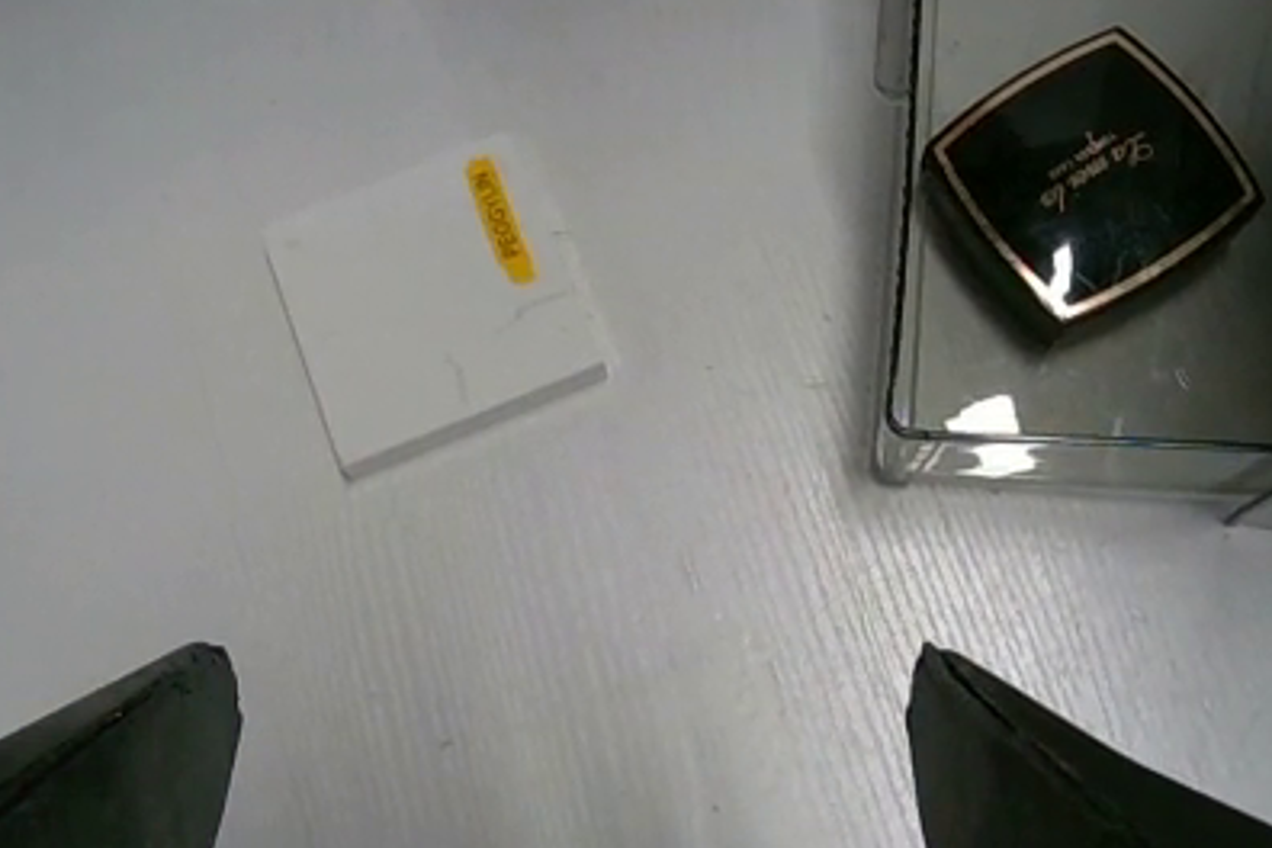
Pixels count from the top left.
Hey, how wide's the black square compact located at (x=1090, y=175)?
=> 7.1 centimetres.
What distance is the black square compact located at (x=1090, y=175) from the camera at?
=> 31.9 centimetres.
